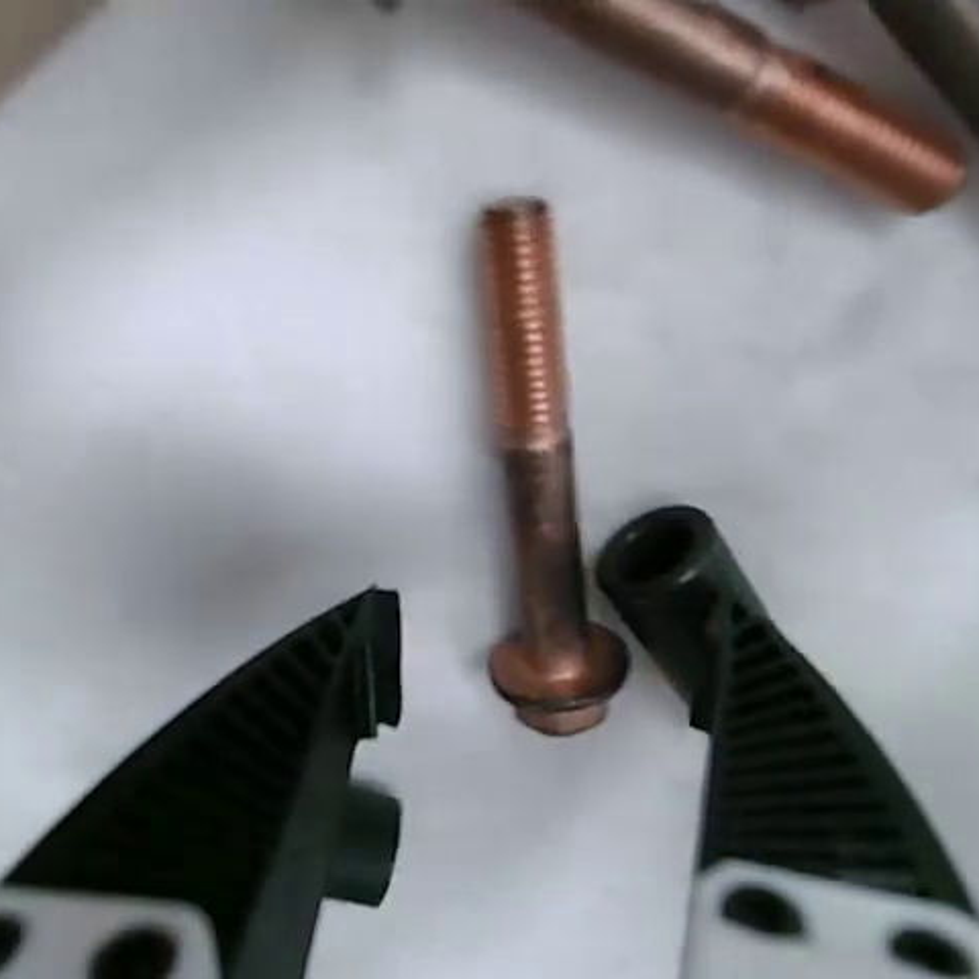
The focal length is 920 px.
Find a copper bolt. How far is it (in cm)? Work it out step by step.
Pixel: (525, 408)
Edge pixels: (545, 204), (559, 736)
Span in pixels = √((559 - 545)² + (736 - 204)²) = 532 px
Actual span ≈ 7.6 cm
Depth = focal length · actual span / span in pixels = 920 · 7.6 / 532 = 13.1 cm
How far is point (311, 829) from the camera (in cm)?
9.9
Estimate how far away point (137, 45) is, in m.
0.106
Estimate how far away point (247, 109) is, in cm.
11.0
